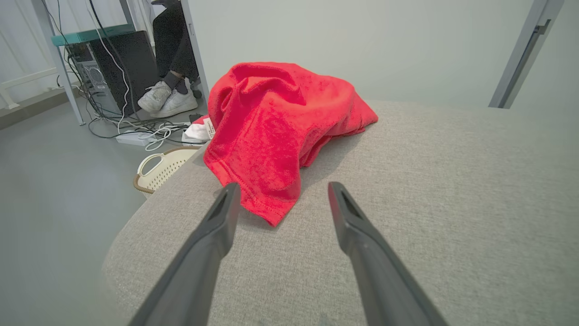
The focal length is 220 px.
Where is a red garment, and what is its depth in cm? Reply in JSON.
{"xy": [282, 107], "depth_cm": 21.8}
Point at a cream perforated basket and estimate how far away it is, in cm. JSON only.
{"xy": [149, 180], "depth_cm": 63.2}
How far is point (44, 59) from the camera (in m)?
1.515
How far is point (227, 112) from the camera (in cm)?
22.0
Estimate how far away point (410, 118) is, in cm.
34.5
